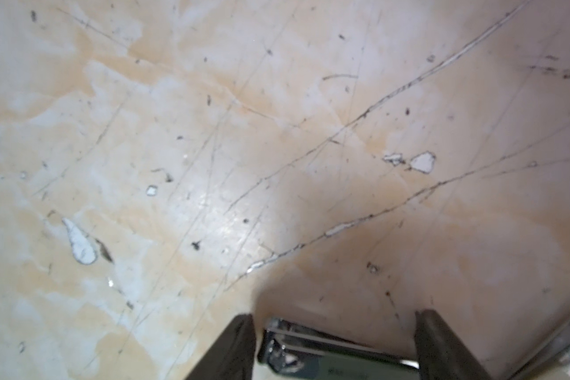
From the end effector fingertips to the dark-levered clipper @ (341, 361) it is 0.7 cm.
